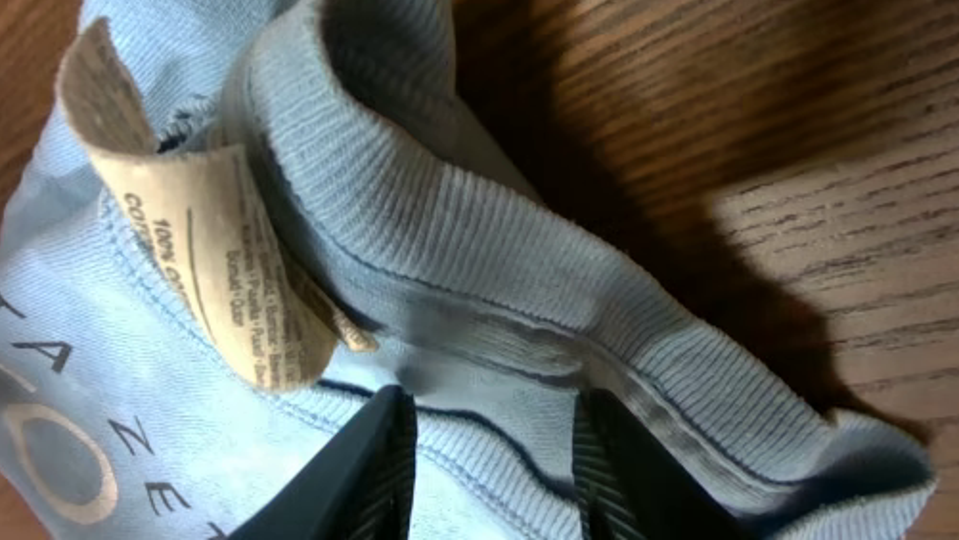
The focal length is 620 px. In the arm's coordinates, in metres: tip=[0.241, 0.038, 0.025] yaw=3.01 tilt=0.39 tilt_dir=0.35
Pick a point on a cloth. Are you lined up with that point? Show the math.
Cloth: at (146, 450)
Where the gripper would land: (513, 367)
Gap right in the picture ≈ -0.086 m
Gap up in the picture ≈ -0.051 m
Picture right, in the arm's axes = (cos(yaw), sin(yaw)) = (cos(3.01), sin(3.01)) = (-0.991, 0.131)
Picture up, in the arm's axes = (-sin(yaw), cos(yaw)) = (-0.131, -0.991)
Move = gap right × picture right + gap up × picture up = -0.086 × (-0.991, 0.131) + (-0.051) × (-0.131, -0.991) = (0.092, 0.039) m
New position = tip + move = (0.241, 0.038) + (0.092, 0.039) = (0.333, 0.077) m
Length of the move = √(0.092² + 0.039²) = 0.100 m
Lined up (within 0.02 m)? 0.100 ≥ 0.02, so no
